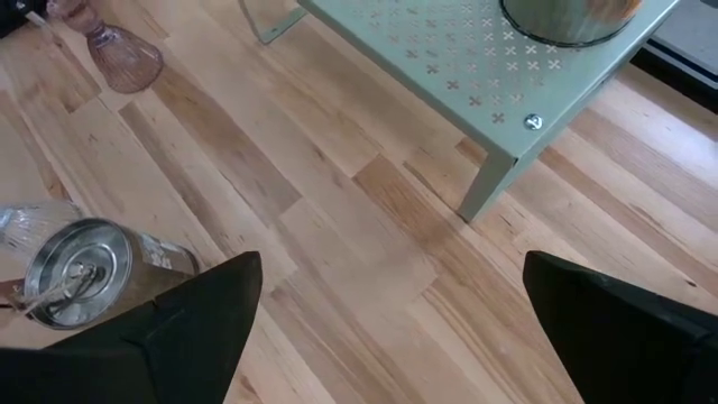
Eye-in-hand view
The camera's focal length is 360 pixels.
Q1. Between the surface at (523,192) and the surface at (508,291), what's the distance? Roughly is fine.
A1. 9 cm.

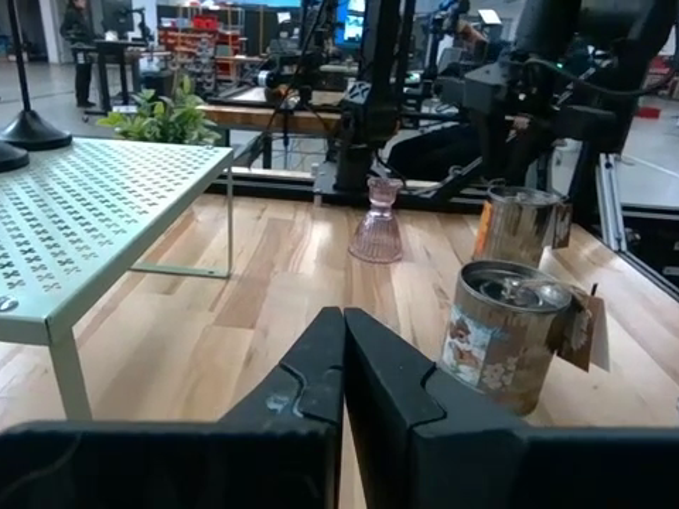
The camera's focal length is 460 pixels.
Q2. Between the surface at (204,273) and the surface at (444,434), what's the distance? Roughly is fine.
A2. 47 cm.

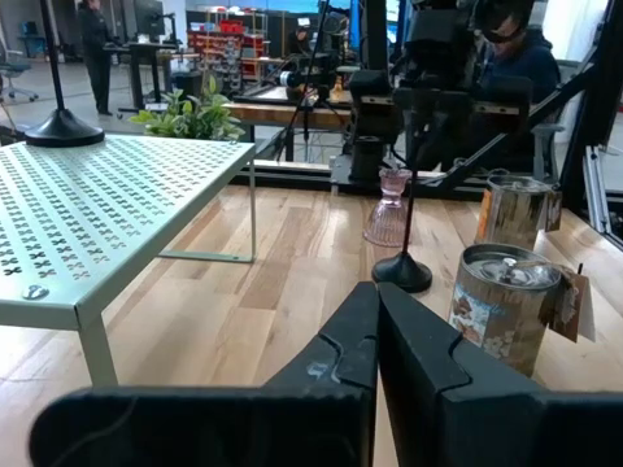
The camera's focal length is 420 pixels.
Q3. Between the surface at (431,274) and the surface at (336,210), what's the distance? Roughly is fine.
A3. 23 cm.

